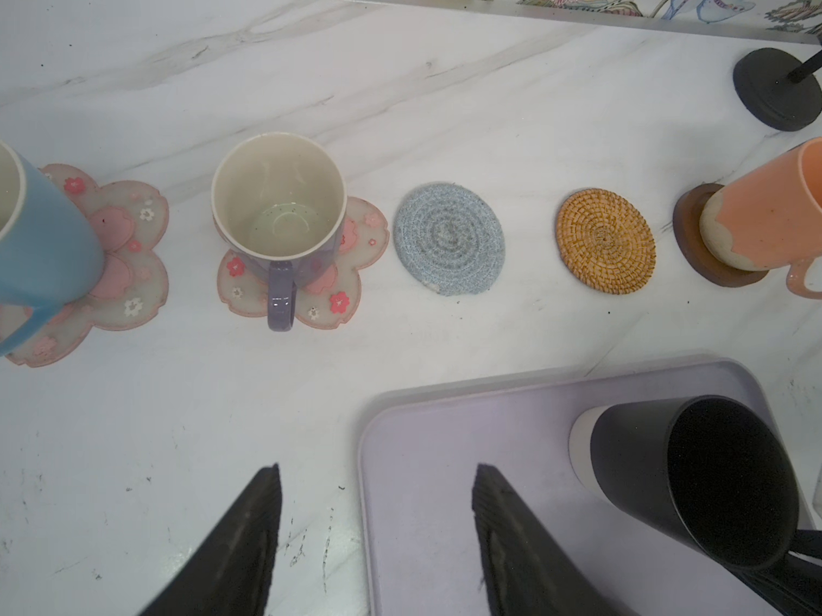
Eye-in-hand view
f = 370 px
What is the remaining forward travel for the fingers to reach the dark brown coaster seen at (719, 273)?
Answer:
10.8 inches ahead.
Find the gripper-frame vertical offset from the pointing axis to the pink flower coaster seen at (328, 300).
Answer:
It's 2.6 inches down.
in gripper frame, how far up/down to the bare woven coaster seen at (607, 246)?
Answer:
For the arm to point straight at the bare woven coaster seen at (607, 246), its up/down shift in the tool frame is 1.9 inches down.
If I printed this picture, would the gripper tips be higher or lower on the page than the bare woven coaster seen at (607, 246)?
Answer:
The gripper tips are lower in the picture.
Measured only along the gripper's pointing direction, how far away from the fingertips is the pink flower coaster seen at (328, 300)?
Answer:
8.3 inches in the pointing direction.
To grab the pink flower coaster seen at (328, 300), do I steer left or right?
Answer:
I'm going with left.
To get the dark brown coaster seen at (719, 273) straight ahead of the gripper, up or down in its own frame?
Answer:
To aim directly at the dark brown coaster seen at (719, 273), the end effector must shift, in its own frame, down.
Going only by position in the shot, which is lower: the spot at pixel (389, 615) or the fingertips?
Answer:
In the shot, the spot at pixel (389, 615) appears lower than the fingertips.
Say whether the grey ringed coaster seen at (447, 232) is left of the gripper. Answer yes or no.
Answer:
No.
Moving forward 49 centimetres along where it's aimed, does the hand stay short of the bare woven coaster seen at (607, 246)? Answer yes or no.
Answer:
No.
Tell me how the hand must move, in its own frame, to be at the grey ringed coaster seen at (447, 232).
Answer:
You'd move 2.5 inches right, 1.1 inches down and 10.4 inches forward.
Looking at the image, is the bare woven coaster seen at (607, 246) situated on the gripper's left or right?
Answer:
Right, as far as I can tell.
